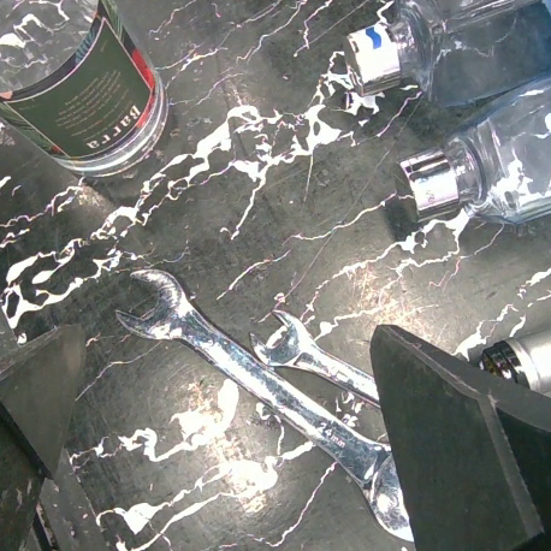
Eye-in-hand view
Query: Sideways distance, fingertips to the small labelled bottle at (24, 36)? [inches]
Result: Left by 3.5 inches
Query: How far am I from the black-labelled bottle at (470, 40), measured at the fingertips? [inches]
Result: Approx. 8.0 inches
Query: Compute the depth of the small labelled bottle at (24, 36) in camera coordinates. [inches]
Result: Approx. 9.2 inches
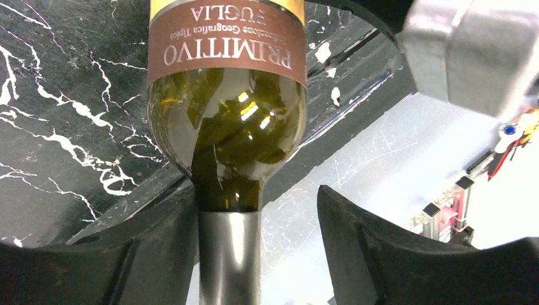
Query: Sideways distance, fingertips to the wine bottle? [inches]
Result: Left by 0.4 inches
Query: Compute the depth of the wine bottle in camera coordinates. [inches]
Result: Approx. 3.9 inches
